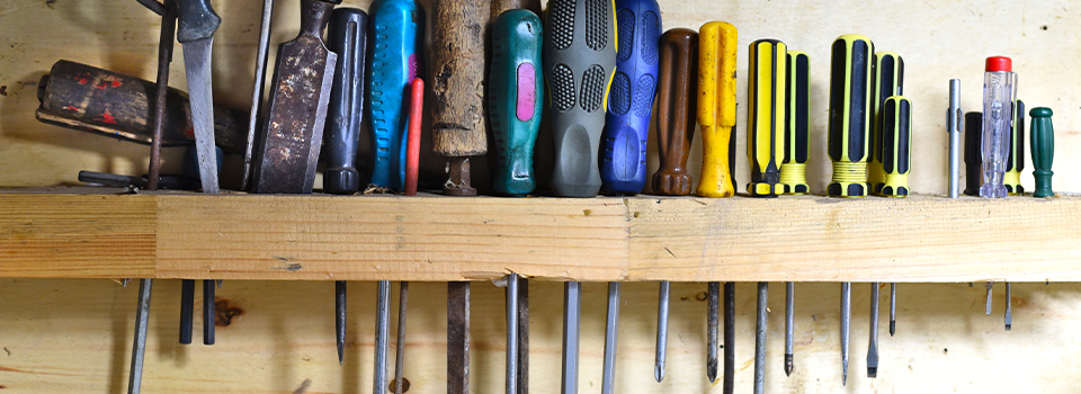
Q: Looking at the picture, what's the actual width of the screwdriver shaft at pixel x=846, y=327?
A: 0.5 centimeters
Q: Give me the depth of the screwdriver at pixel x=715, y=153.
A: 39.4 centimeters
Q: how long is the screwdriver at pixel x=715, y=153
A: 20.7 centimeters
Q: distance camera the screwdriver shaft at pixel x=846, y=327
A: 43.4 centimeters
